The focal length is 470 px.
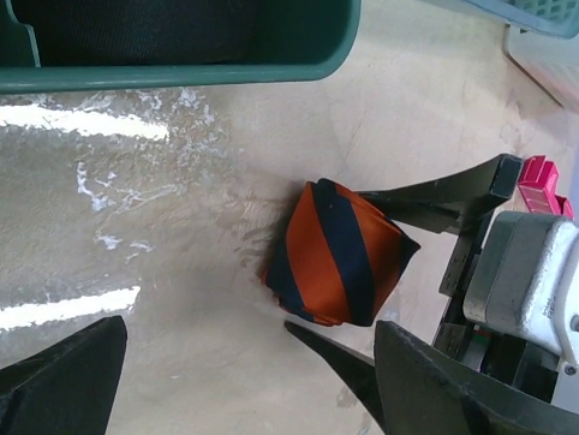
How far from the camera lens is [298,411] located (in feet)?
1.07

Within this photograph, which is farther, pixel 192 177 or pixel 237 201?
pixel 237 201

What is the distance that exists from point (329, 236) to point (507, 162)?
0.09 metres

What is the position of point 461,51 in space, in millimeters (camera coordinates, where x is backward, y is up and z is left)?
(-430, 147, -153)

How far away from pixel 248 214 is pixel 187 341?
7.8 centimetres

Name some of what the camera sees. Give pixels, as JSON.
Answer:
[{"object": "rolled tie", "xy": [338, 251]}]

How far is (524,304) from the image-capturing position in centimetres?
14.6

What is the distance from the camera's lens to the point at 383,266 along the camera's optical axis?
265 millimetres

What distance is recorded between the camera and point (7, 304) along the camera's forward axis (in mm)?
178

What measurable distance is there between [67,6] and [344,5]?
99 millimetres

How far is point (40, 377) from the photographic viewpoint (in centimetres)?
9.0

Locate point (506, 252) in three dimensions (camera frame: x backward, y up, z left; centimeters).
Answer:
(-15.9, -1.2, -7.3)

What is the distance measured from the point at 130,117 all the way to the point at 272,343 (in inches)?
6.46

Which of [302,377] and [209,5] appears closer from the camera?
[209,5]

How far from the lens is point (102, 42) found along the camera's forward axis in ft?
0.40

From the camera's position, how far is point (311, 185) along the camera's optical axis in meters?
0.27

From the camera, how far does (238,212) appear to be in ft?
0.85

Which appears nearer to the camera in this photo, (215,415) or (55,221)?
(55,221)
